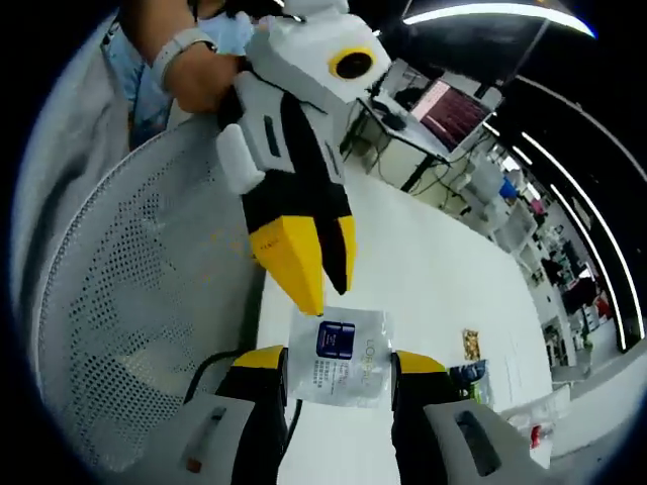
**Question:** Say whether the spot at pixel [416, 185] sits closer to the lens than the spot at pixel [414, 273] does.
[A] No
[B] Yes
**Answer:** [A]

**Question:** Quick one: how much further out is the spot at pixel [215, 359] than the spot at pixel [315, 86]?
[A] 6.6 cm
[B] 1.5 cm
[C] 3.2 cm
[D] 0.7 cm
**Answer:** [A]

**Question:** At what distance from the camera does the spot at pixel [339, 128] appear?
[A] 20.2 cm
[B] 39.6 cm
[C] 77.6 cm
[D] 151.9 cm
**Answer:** [D]

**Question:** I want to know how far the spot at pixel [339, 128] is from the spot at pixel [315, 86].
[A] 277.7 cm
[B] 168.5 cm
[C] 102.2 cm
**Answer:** [B]

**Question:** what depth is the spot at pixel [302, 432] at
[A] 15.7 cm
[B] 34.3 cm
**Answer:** [A]

